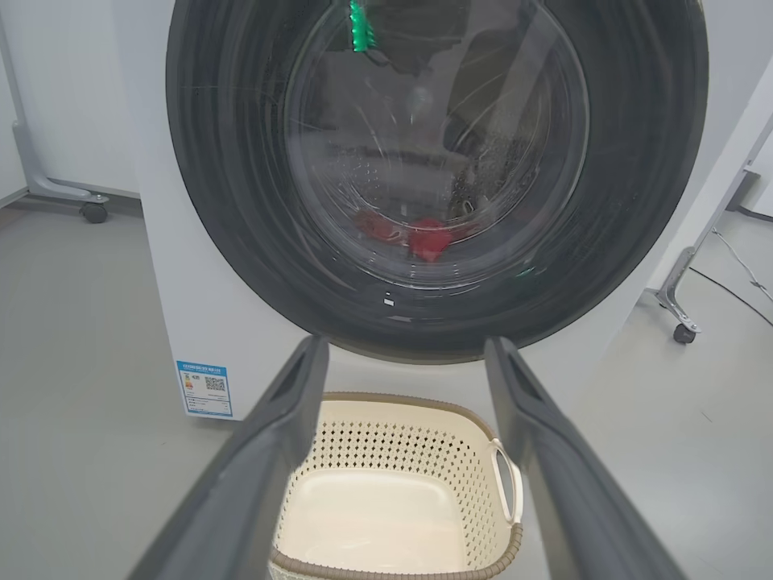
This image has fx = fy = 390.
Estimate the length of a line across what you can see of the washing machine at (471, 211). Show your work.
True size ≈ 53.0 cm
Opposite edges: (144, 211), (675, 211)
Size in pixels = 675 - 144 = 531 px
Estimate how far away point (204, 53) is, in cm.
29.9
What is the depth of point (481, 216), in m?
0.47
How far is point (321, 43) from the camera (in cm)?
34.4
